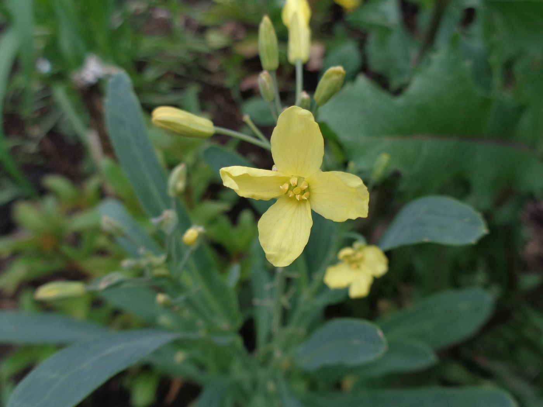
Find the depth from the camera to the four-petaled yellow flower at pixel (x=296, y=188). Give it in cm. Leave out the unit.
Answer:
11.5
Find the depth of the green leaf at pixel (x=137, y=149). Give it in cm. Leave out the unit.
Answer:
15.1
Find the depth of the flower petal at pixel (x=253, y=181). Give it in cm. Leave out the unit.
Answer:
10.8
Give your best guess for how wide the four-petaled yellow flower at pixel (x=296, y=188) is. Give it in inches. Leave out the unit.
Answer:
1.2
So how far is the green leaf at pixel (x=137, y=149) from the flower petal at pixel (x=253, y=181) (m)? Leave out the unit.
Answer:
0.056
